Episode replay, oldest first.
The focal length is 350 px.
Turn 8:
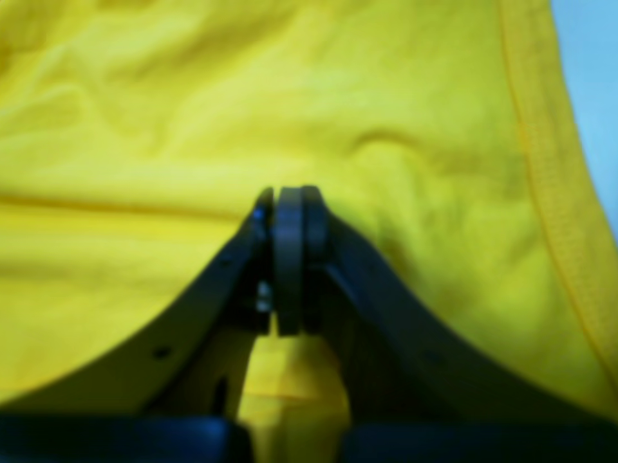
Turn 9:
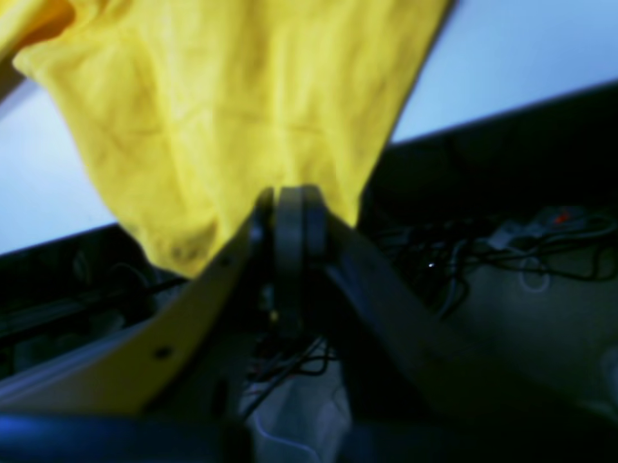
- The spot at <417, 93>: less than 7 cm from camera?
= Nope.
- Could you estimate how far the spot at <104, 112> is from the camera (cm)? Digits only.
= 19
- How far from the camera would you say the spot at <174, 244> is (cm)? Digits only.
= 19
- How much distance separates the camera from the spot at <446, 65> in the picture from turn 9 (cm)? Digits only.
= 13
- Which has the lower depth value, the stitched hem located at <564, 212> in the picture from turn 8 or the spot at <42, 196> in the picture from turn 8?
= stitched hem located at <564, 212> in the picture from turn 8
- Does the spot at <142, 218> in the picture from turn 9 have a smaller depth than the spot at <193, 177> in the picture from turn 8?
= Nope.
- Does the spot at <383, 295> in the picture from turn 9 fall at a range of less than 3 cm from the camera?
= Nope.
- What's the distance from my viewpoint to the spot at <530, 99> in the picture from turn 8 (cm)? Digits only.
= 13
